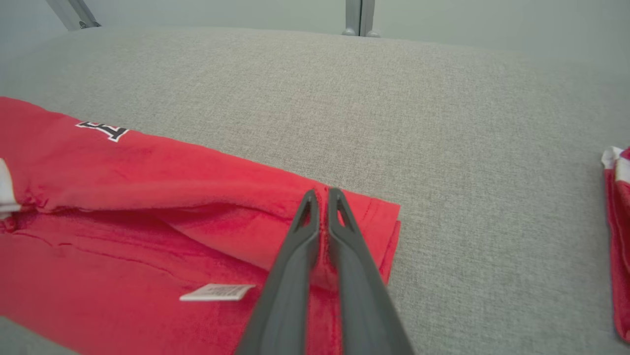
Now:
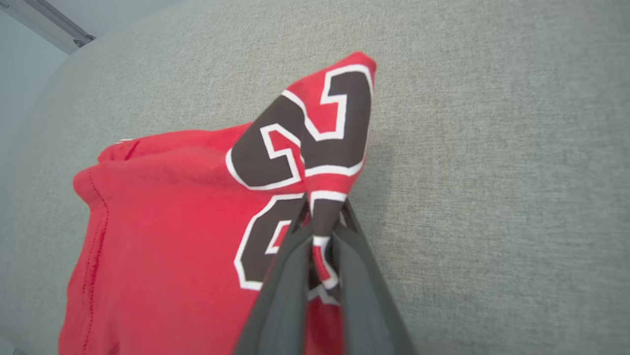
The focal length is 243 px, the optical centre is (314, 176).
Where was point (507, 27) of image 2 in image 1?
[416, 110]
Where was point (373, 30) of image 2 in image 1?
[330, 88]
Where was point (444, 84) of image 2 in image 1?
[365, 133]
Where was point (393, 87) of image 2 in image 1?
[331, 125]
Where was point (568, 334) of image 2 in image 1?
[405, 318]
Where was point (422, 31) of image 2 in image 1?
[362, 98]
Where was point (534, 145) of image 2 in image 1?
[411, 183]
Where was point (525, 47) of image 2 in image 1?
[423, 124]
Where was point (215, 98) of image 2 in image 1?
[196, 97]
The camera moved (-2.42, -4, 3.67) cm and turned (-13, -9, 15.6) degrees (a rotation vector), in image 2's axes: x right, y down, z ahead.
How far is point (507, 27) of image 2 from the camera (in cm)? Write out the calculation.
Same point in image 1: (416, 110)
Lens distortion: too large to triangulate
Estimated depth ~ 15.2 cm
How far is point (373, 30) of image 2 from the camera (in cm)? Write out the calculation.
Same point in image 1: (330, 88)
Lens distortion: small
With the camera's turn undone = (330, 88) rotated by (13, 9, -15.6) degrees = (337, 10)
Disparity in x = 337 - 373 = -36 px
Pixels from centre = 337 - 314 = 23 px
Depth = (focal length * move right - pixels from centre * move ahead) / disparity = (243 * (-2.42) - 23 * 3.67) / (-36) = (-588.06 - 84.41) / (-36) = -672.47 / (-36) = 18.7 cm
